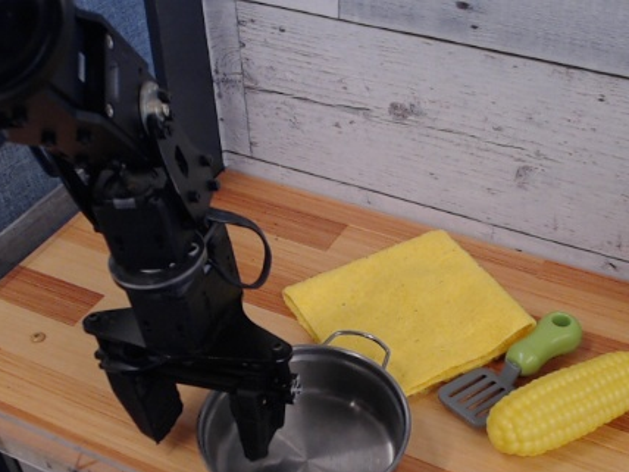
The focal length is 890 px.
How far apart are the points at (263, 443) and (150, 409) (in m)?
0.061
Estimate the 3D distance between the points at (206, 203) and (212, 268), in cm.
3.2
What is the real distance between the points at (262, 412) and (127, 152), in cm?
13.3
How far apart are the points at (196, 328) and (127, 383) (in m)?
0.055
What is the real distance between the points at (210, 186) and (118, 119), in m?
0.082
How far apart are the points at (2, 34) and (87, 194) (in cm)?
12.2
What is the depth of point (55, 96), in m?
0.260
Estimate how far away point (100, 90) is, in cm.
28.2
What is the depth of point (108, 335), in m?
0.400
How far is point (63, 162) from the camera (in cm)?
32.6
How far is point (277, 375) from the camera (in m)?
0.385
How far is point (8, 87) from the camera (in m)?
0.237
